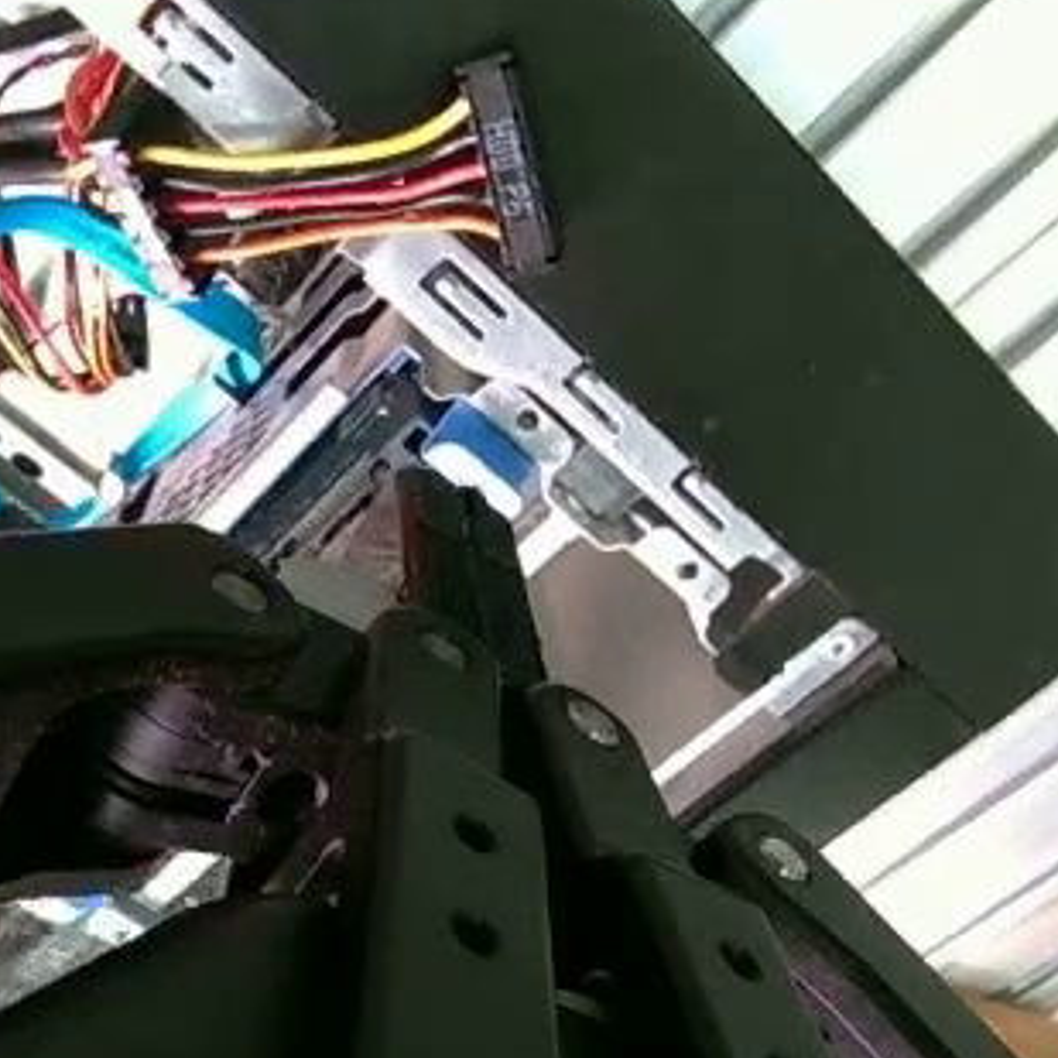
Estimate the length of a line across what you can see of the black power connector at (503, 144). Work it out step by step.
Physical span: about 2.4 cm
Edge pixels: (481, 58), (536, 270)
Span in pixels = sqrt((536 - 481)^2 + (270 - 58)^2) = 219 px
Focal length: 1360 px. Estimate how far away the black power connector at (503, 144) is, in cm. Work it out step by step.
Depth = focal length * physical span / span in pixels = 1360 * 2.4 / 219 = 14.9 cm
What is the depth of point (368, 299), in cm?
24.4
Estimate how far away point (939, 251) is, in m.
0.34
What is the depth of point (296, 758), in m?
0.12
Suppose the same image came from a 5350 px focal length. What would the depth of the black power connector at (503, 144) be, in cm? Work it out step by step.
Depth = focal length * physical span / span in pixels = 5350 * 2.4 / 219 = 58.6 cm
